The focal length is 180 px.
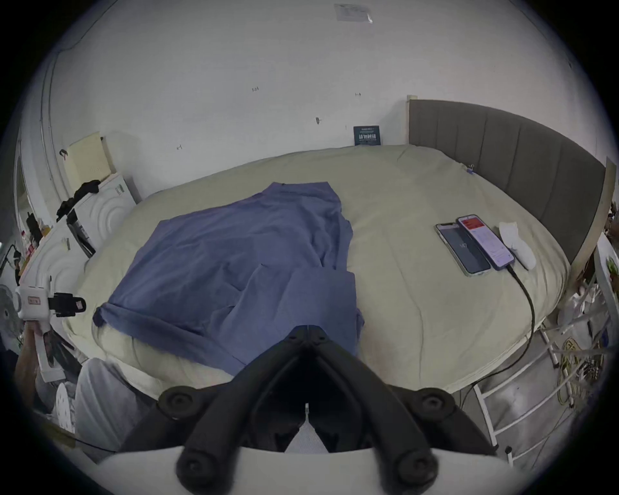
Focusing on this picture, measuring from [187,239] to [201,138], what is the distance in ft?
3.218

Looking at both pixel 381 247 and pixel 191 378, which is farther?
pixel 381 247

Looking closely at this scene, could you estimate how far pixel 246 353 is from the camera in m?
0.192

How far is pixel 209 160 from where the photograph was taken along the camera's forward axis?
105.4 centimetres

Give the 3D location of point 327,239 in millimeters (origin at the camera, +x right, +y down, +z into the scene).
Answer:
(34, -16, 340)

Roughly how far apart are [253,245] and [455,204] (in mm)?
515

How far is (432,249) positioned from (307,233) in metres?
0.248

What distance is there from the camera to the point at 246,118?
2.980ft

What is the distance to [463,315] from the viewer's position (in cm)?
19.5

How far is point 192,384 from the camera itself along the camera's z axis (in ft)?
0.575

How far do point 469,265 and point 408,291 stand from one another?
0.477 ft

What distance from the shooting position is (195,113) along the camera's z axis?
32.54 inches

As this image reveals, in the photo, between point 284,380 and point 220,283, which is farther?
point 220,283

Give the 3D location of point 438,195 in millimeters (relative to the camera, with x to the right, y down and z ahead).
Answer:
(359, -146, 414)

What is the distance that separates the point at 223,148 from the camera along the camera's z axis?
1.017 metres

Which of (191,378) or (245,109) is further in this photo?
(245,109)

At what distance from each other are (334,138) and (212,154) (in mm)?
821

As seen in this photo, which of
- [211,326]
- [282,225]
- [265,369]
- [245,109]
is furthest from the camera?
[245,109]

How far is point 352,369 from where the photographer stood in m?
0.064

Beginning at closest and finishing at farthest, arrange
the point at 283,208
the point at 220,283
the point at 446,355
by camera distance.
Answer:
the point at 446,355 < the point at 220,283 < the point at 283,208

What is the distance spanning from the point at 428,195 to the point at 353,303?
0.401 metres

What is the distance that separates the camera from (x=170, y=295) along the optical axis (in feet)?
0.897

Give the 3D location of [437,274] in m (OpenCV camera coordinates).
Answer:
(0.214, 0.045, 0.258)
